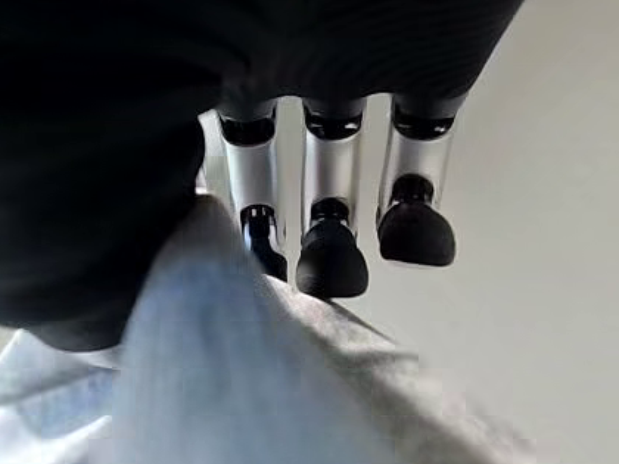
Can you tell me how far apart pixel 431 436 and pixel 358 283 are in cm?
5.6

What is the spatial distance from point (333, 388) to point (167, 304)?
0.104 feet

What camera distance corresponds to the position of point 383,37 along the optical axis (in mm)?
71

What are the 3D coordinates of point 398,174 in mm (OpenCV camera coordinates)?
(26, -17, 138)

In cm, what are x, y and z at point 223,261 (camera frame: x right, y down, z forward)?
(-1.6, 0.5, 8.4)

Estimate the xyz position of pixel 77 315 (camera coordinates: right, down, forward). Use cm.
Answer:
(-4.1, 1.5, 8.2)

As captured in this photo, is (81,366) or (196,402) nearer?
(196,402)

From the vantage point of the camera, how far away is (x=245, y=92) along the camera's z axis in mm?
85

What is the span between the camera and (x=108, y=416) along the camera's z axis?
0.278ft

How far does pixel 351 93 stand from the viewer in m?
0.086

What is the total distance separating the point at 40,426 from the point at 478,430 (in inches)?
3.83

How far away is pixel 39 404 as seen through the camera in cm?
10.9

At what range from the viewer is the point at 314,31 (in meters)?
0.068

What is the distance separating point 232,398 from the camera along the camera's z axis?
0.233 ft

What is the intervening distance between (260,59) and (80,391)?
85 millimetres

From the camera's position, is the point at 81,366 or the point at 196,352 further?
the point at 81,366

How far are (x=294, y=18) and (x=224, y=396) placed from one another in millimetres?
56

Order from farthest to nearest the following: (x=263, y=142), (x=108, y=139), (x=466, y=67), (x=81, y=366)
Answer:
(x=263, y=142)
(x=81, y=366)
(x=466, y=67)
(x=108, y=139)

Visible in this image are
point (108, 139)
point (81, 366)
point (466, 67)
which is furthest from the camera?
point (81, 366)

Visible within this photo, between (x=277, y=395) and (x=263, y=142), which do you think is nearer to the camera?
(x=277, y=395)

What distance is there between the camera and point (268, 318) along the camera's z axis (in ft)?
0.268

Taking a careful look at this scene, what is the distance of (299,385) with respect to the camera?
76 mm

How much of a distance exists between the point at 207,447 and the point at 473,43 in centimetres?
7.5
